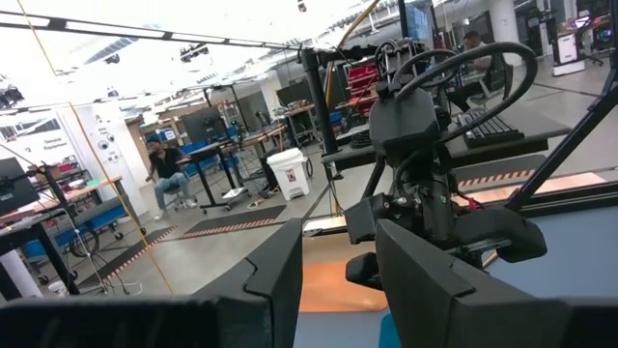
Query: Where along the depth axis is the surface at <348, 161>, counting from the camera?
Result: ~117.6 centimetres
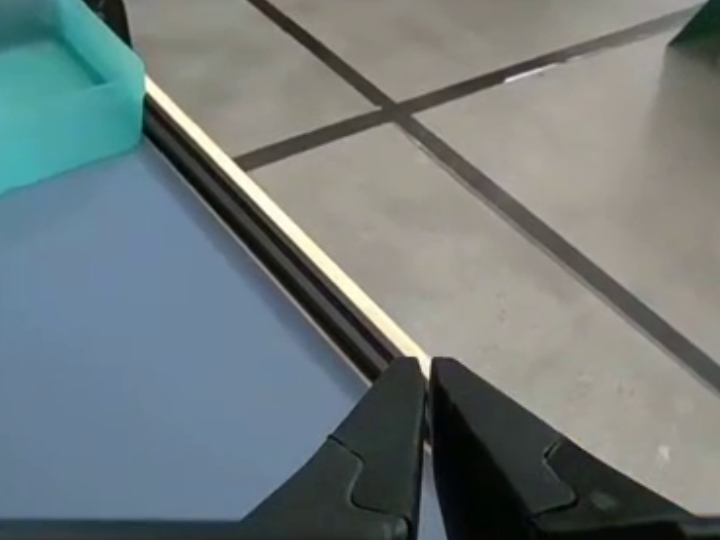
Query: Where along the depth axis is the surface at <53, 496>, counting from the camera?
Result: ~32.2 centimetres
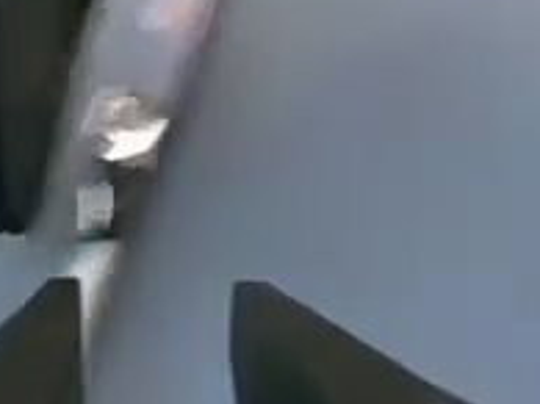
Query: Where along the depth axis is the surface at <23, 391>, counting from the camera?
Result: ~7.3 centimetres
